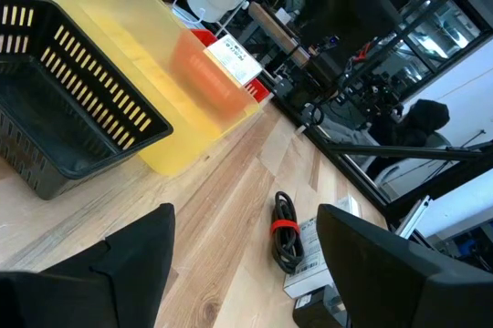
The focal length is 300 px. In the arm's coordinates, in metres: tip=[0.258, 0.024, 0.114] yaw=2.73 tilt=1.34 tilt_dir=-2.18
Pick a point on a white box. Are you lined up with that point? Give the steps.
White box: at (312, 277)
Going straight down, the gripper lands: below the picture
Offset right in the picture ≈ 0.176 m
Offset up in the picture ≈ 0.089 m
Picture right, in the arm's axes = (cos(yaw), sin(yaw)) = (cos(2.73), sin(2.73)) = (-0.916, 0.400)
Picture up, in the arm's axes = (-sin(yaw), cos(yaw)) = (-0.400, -0.916)
Move = offset right · picture right + offset up · picture up = 0.176 · (-0.916, 0.400) + 0.089 · (-0.400, -0.916) = (-0.197, -0.011) m
New position = tip + move = (0.258, 0.024) + (-0.197, -0.011) = (0.061, 0.013) m
Length of the move = √((-0.197)² + (-0.011)²) = 0.197 m
Lined up (within 0.02 m)? 0.197 ≥ 0.02, so no
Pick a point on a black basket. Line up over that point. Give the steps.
Black basket: at (30, 80)
Going straight down, the gripper lands: below the picture
Offset right in the picture ≈ -0.128 m
Offset up in the picture ≈ 0.175 m
Picture right, in the arm's axes = (cos(yaw), sin(yaw)) = (cos(2.73), sin(2.73)) = (-0.916, 0.400)
Picture up, in the arm's axes = (-sin(yaw), cos(yaw)) = (-0.400, -0.916)
Move = offset right · picture right + offset up · picture up = -0.128 · (-0.916, 0.400) + 0.175 · (-0.400, -0.916) = (0.047, -0.211) m
New position = tip + move = (0.258, 0.024) + (0.047, -0.211) = (0.305, -0.187) m
Length of the move = √(0.047² + (-0.211)²) = 0.216 m
Already lined up (within 0.02 m)? 0.216 ≥ 0.02, so no
